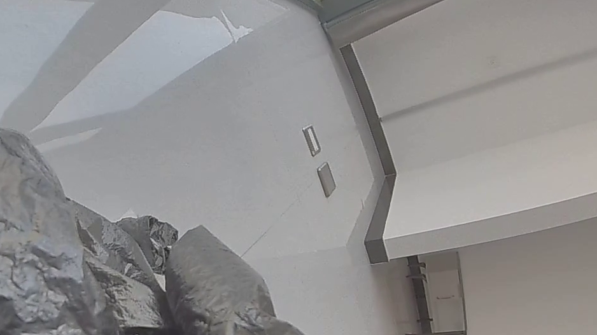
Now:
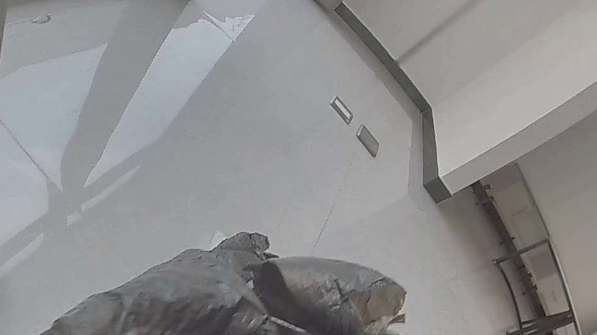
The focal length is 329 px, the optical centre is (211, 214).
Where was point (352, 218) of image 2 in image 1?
[283, 248]
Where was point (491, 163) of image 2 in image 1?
[436, 243]
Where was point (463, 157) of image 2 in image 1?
[410, 228]
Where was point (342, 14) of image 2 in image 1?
[345, 55]
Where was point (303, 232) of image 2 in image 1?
[228, 245]
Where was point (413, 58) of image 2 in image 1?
[396, 121]
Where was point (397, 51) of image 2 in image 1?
[384, 109]
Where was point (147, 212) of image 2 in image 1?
[61, 163]
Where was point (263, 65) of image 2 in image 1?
[250, 66]
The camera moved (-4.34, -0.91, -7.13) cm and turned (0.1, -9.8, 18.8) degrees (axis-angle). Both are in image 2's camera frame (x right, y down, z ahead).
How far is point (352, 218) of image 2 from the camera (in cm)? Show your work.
In image 1: (283, 248)
Lens distortion: small
Corrected for the turn = (283, 248) rotated by (-0.1, 9.8, -18.8) degrees = (352, 215)
Parallax in y = 215 - 218 = -3 px, too small to triangulate
Depth: about 90.0 cm
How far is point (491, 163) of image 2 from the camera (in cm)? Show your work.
In image 1: (436, 243)
Lens distortion: too large to triangulate
Depth: about 119.4 cm
